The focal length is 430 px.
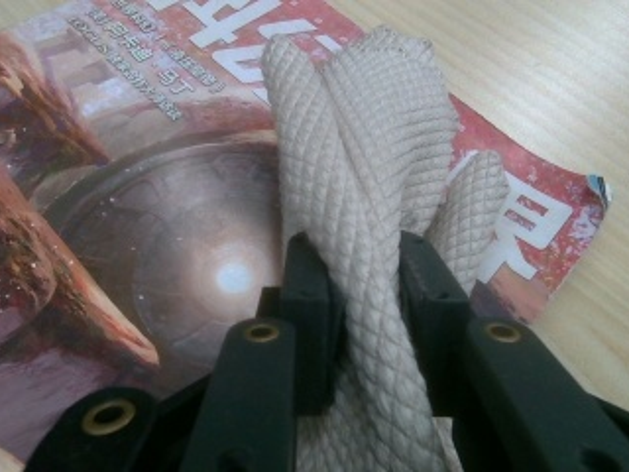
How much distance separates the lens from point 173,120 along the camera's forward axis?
0.14m

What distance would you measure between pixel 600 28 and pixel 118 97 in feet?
0.69

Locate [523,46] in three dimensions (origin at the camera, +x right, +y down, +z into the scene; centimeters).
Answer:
(9.1, -8.2, 18.3)

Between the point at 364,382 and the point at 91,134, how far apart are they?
111mm

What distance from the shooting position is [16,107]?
13.1 cm

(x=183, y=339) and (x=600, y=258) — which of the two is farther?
(x=600, y=258)

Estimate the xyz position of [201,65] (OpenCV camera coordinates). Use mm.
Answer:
(-39, -59, 147)

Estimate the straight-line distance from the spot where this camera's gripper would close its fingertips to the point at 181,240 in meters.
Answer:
0.05

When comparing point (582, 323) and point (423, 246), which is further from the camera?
point (582, 323)

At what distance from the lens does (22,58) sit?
0.14 m

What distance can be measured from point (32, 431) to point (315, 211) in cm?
7.9

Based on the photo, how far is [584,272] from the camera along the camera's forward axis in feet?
0.45

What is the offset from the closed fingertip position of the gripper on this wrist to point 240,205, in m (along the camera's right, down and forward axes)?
(-0.030, -0.015, 0.011)

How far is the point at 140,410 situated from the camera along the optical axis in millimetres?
56

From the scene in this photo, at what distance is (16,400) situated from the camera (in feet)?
0.31

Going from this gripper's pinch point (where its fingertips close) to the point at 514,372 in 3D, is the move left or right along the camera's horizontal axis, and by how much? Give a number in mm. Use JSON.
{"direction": "right", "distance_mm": 17}

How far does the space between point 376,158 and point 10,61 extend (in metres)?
0.13

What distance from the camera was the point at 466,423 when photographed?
65mm

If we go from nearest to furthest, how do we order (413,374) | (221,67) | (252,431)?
(252,431)
(413,374)
(221,67)

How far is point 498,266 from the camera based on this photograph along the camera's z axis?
125 millimetres

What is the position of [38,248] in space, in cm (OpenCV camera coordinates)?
(-7.2, 0.3, 11.1)

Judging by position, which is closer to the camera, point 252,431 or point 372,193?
point 252,431

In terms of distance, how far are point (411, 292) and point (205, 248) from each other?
2.50 inches

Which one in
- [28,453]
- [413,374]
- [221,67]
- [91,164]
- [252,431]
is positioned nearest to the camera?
[252,431]

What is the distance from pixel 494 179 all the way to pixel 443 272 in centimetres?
3.4

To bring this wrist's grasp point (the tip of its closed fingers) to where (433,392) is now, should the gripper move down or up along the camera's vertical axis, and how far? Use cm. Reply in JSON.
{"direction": "down", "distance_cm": 1.9}

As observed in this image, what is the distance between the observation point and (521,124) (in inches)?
6.37
